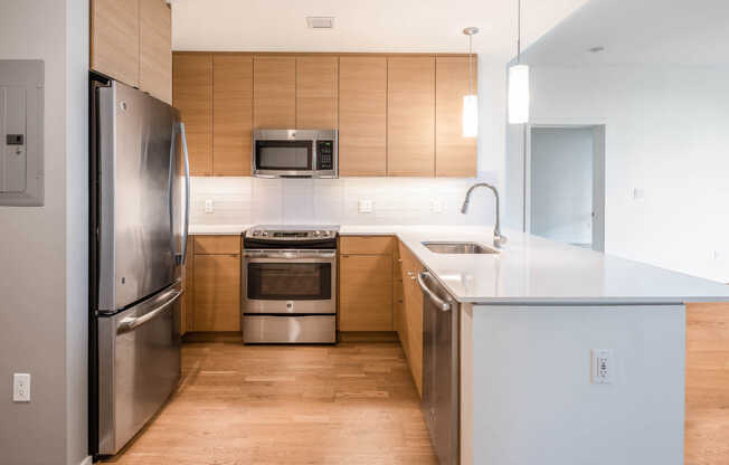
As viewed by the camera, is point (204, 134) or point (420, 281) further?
point (204, 134)

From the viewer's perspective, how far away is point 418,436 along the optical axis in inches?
88.7

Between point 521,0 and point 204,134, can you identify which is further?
point 204,134

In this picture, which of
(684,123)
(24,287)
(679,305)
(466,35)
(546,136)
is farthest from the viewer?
(546,136)

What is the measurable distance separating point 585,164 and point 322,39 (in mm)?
6625

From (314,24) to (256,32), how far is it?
0.51m

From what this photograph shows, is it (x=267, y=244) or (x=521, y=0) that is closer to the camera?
(x=521, y=0)

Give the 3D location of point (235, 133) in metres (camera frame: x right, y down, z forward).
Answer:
(-1.11, -0.85, 3.93)

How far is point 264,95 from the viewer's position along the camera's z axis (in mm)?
3918

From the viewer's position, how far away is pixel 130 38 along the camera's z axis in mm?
2285

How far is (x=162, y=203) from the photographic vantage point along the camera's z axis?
95.1 inches

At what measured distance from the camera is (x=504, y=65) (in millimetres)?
4121

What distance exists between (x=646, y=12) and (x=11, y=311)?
4.48 metres

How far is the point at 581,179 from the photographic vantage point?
28.1 feet

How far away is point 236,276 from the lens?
143 inches

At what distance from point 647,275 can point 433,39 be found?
256 centimetres

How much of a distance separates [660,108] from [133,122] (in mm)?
5644

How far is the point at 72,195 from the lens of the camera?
1874 millimetres

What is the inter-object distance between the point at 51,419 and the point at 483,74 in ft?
12.7

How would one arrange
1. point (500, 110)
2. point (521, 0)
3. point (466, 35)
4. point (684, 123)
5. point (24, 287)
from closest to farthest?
point (24, 287) → point (521, 0) → point (466, 35) → point (500, 110) → point (684, 123)

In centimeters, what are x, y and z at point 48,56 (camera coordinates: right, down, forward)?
(-126, -70, 183)

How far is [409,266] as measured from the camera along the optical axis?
2.77 meters

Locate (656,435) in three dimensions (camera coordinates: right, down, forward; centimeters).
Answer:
(93, 65, 146)
